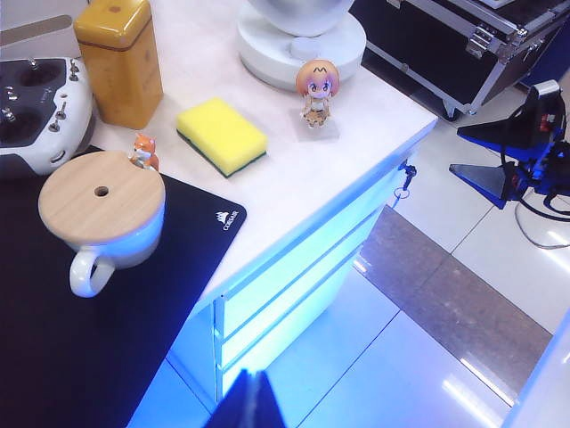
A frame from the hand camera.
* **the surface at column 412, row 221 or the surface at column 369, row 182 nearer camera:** The surface at column 369, row 182.
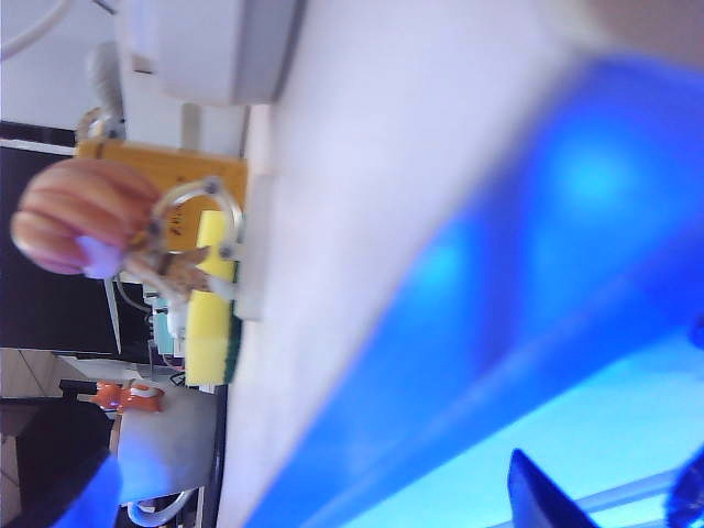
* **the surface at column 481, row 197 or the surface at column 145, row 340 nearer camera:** The surface at column 481, row 197.
